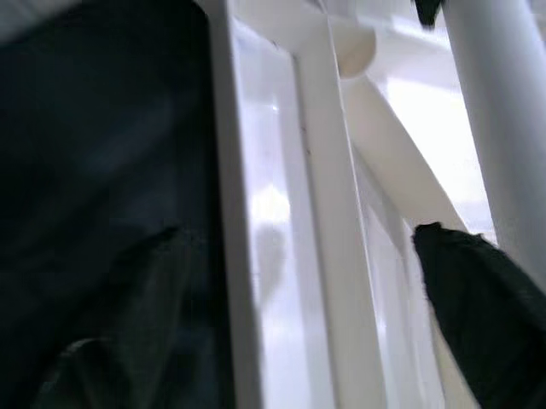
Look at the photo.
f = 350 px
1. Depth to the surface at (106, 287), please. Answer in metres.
approx. 0.063 metres
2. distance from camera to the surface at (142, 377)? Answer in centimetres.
approx. 7.3 centimetres
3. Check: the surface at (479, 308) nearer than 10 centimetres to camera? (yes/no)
yes
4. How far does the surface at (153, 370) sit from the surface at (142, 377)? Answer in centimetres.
approx. 0.6 centimetres
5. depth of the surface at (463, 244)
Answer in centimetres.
approx. 6.4 centimetres
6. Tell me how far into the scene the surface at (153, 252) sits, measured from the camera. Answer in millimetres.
approx. 79 millimetres
